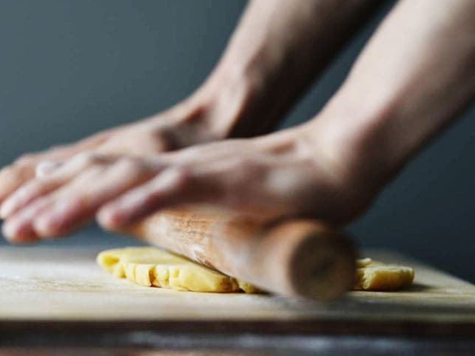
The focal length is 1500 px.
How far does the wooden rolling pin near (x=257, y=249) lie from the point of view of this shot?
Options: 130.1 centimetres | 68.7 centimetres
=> 68.7 centimetres
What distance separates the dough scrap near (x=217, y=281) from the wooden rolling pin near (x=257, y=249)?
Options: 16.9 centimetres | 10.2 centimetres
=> 10.2 centimetres
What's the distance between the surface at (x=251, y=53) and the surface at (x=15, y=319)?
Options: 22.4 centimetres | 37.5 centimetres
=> 37.5 centimetres
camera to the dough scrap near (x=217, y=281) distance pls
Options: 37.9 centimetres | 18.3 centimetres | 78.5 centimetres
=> 78.5 centimetres
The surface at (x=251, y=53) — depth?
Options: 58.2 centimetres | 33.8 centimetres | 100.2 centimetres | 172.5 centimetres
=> 100.2 centimetres
